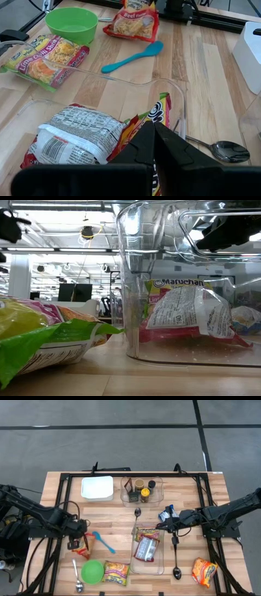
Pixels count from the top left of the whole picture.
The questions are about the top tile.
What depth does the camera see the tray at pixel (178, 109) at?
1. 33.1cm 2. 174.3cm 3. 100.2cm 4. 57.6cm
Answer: 1
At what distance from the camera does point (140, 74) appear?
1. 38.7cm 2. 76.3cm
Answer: 1
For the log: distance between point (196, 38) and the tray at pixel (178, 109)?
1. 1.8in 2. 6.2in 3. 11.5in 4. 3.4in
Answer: 3
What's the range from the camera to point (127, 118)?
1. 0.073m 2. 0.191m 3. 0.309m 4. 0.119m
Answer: 3
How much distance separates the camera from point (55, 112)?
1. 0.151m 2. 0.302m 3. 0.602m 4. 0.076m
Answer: 2
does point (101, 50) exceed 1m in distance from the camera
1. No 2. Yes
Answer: 1
